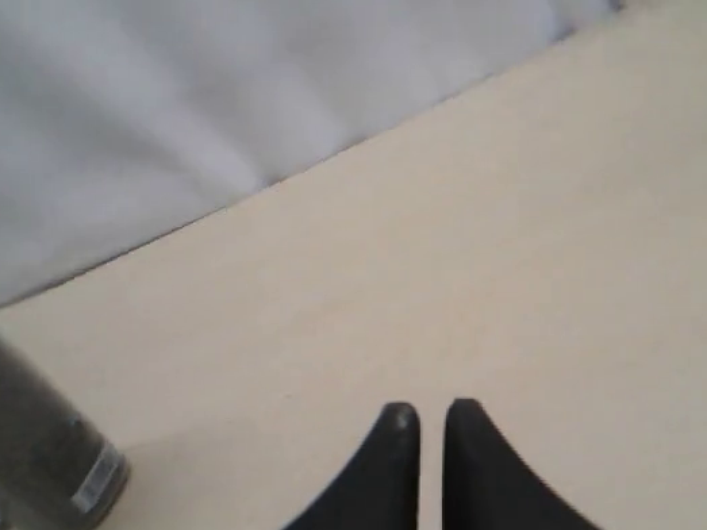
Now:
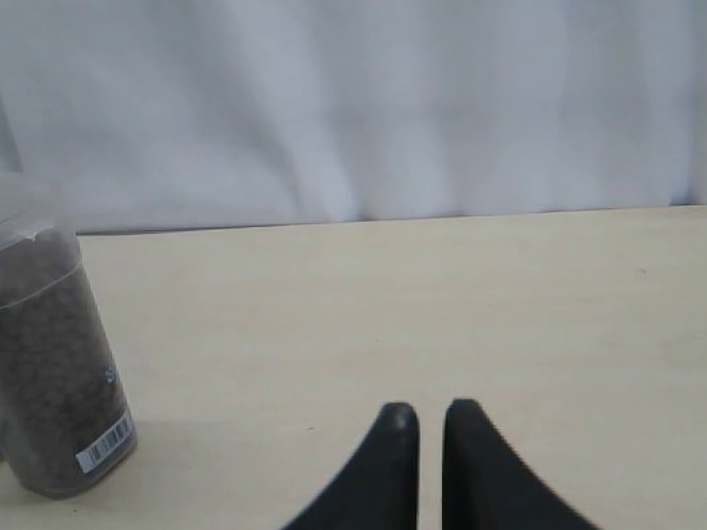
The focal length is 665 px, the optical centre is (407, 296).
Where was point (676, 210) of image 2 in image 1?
[558, 48]
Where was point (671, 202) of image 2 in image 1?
[549, 41]
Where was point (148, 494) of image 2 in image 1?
[153, 507]
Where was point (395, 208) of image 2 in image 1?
[296, 158]
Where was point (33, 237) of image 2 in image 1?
out of view
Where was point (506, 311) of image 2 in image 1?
[427, 211]
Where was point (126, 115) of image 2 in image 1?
[0, 174]
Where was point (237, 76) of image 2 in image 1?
[85, 91]
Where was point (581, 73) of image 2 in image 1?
out of view
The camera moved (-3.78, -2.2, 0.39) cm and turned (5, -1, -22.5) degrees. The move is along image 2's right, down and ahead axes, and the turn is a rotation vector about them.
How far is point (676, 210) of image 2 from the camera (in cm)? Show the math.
Same point in image 1: (558, 48)
Lens distortion: small
Corrected for the turn = (558, 48) rotated by (-5, 1, 22.5) degrees = (637, 186)
Disparity in x = 637 - 676 = -39 px
Pixels from centre = 637 - 407 = 230 px
Depth = (focal length * move right - pixels from centre * move ahead) / disparity = (665 * (-3.78) - 230 * 0.39) / (-39) = (-2513.7 - 89.7) / (-39) = -2603.4 / (-39) = 66.8 cm
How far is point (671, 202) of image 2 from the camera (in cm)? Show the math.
Same point in image 1: (549, 41)
Lens distortion: small
Corrected for the turn = (549, 41) rotated by (-5, 1, 22.5) degrees = (631, 177)
Disparity in x = 631 - 671 = -40 px
Pixels from centre = 631 - 407 = 224 px
Depth = (focal length * move right - pixels from centre * move ahead) / disparity = (665 * (-3.78) - 224 * 0.39) / (-40) = (-2513.7 - 87.36) / (-40) = -2601.06 / (-40) = 65.0 cm
